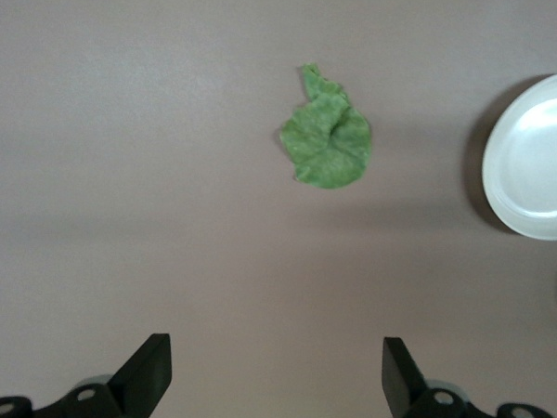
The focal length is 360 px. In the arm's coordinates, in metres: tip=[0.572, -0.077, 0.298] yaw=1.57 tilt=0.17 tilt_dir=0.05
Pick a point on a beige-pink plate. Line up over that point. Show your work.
Beige-pink plate: pixel (548, 169)
Going straight down, the gripper lands at: (289, 206)
Offset right in the image: about 0.316 m
Offset up in the image: about 0.043 m
Image right, in the arm's axes = (cos(yaw), sin(yaw)) = (cos(1.57), sin(1.57)) = (0.001, 1.000)
Image up, in the arm's axes = (-sin(yaw), cos(yaw)) = (-1.000, 0.001)
Move = offset right * image right + offset up * image up = 0.316 * (0.001, 1.000) + 0.043 * (-1.000, 0.001) = (-0.043, 0.316) m
Goal = tip + move = (0.572, -0.077) + (-0.043, 0.316) = (0.529, 0.239) m
Length of the move = sqrt((-0.043)^2 + 0.316^2) = 0.319 m
Lined up to begin with (within 0.02 m)? 0.319 >= 0.02, so no
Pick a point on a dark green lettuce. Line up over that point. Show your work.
Dark green lettuce: pixel (327, 141)
Going straight down, the gripper lands at: (289, 206)
Offset right in the image: about 0.046 m
Offset up in the image: about 0.080 m
Image right, in the arm's axes = (cos(yaw), sin(yaw)) = (cos(1.57), sin(1.57)) = (0.001, 1.000)
Image up, in the arm's axes = (-sin(yaw), cos(yaw)) = (-1.000, 0.001)
Move = offset right * image right + offset up * image up = 0.046 * (0.001, 1.000) + 0.080 * (-1.000, 0.001) = (-0.080, 0.046) m
Goal = tip + move = (0.572, -0.077) + (-0.080, 0.046) = (0.492, -0.031) m
Length of the move = sqrt((-0.080)^2 + 0.046^2) = 0.092 m
Lined up to begin with (within 0.02 m)? 0.092 >= 0.02, so no
